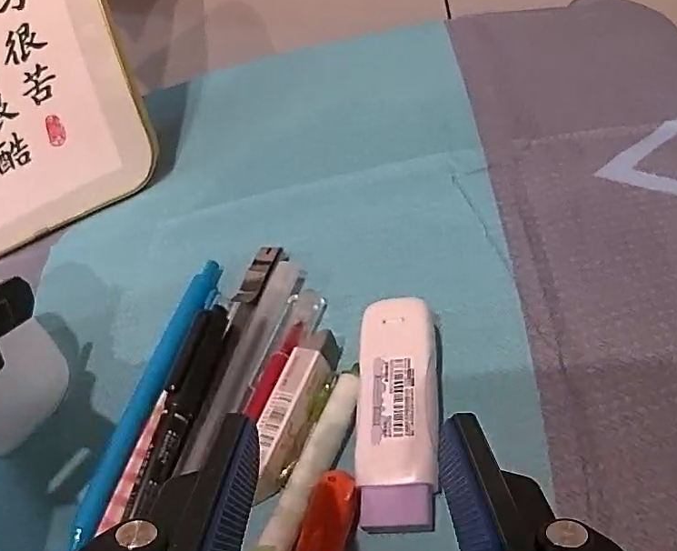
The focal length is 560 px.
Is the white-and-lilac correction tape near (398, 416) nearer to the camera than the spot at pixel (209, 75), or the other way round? The white-and-lilac correction tape near (398, 416).
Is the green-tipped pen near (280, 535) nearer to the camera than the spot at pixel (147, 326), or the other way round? The green-tipped pen near (280, 535).
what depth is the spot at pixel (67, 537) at 17.6 centimetres.
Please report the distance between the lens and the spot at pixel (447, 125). 28.2 centimetres.
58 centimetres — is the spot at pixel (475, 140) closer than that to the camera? Yes.
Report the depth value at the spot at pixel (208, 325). 21.4 centimetres.
